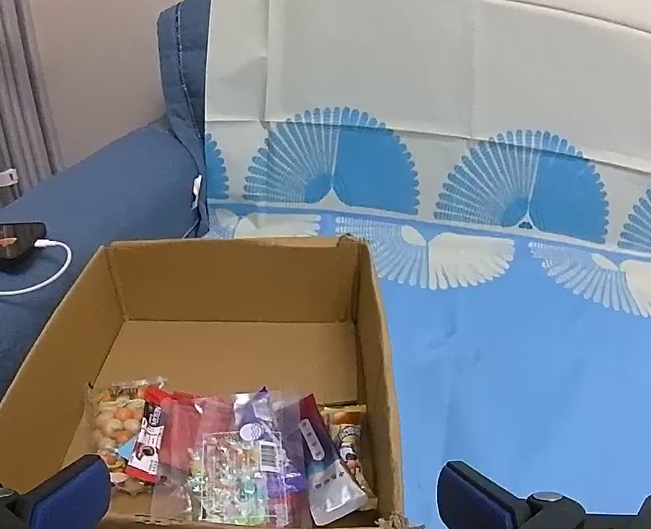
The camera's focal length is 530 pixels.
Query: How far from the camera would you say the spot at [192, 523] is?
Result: 10.1 in.
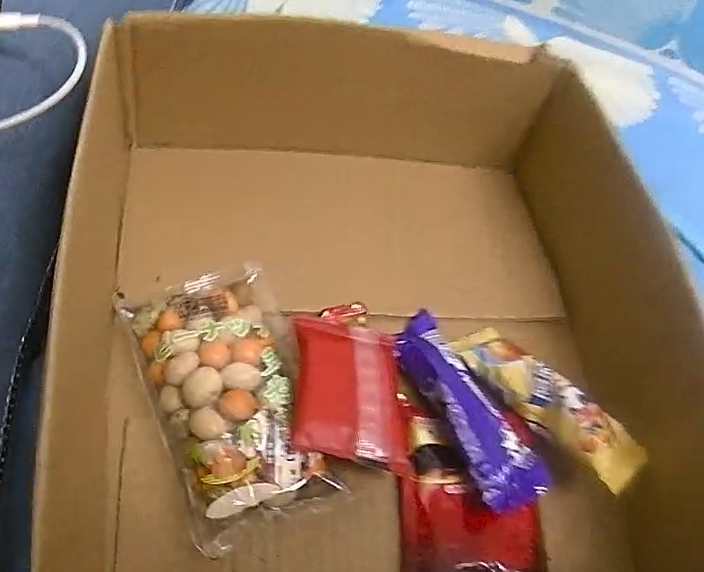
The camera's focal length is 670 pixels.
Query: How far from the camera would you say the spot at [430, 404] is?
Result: 13.4 in.
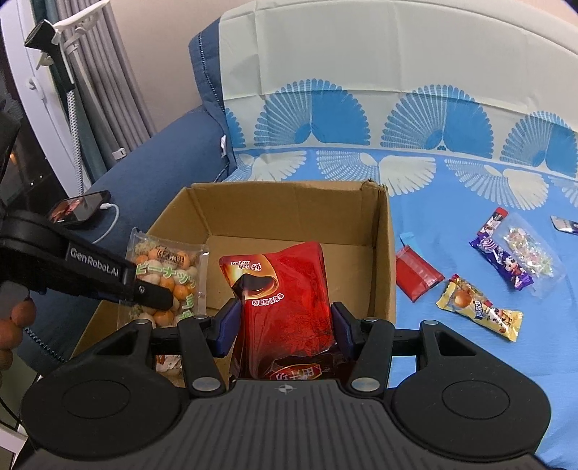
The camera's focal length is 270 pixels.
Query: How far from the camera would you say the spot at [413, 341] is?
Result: 3.3 in.
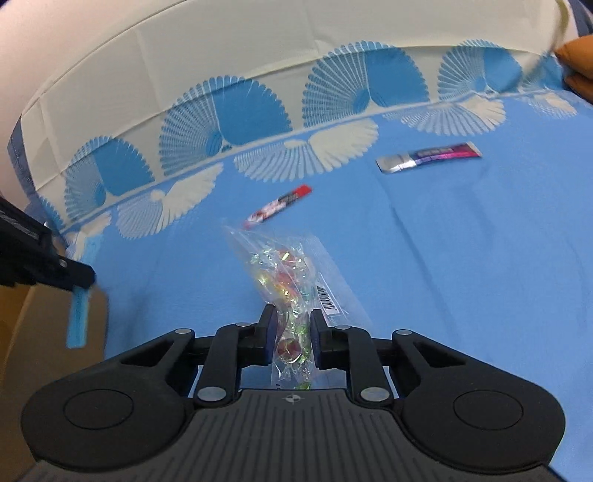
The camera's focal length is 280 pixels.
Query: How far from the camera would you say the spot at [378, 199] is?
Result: 12.7 in.
